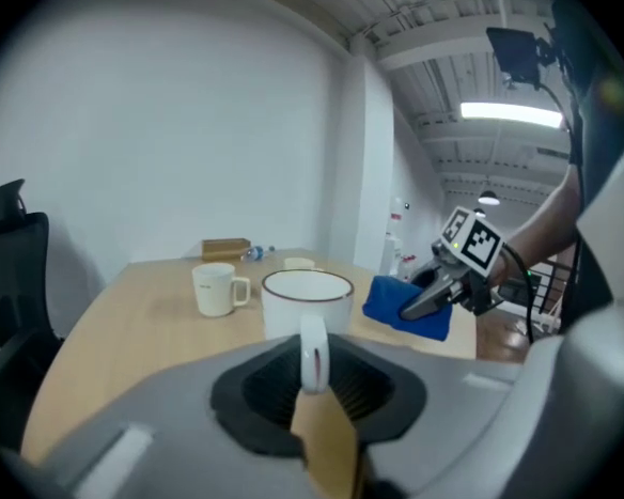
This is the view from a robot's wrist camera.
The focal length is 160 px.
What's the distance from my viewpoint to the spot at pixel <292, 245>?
The camera is 107 cm from the spot at pixel <292, 245>.

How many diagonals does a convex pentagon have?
A convex pentagon has five diagonals.

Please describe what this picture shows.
The picture shows a wrist or gripper camera's view of a light wooden table with white mugs, a brown object and a plastic bottle, while a second gripper beside a person's arm holds a blue item.

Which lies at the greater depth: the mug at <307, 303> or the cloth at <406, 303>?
Probably the cloth.

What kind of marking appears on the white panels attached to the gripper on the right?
The panels bear black-and-white square fiducial patterns.

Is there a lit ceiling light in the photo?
Yes, a bright rectangular light is lit on the ceiling.

